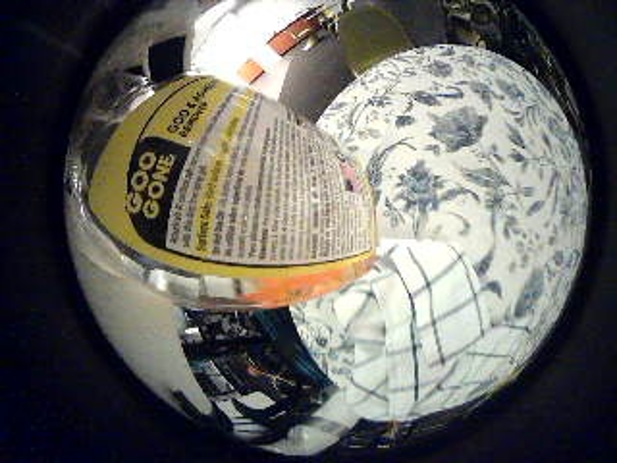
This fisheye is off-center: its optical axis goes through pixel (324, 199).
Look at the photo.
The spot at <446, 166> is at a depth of 181 millimetres.
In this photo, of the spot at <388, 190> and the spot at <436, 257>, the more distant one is the spot at <388, 190>.
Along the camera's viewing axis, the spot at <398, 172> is 218 millimetres out.
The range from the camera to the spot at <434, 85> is 214 millimetres.
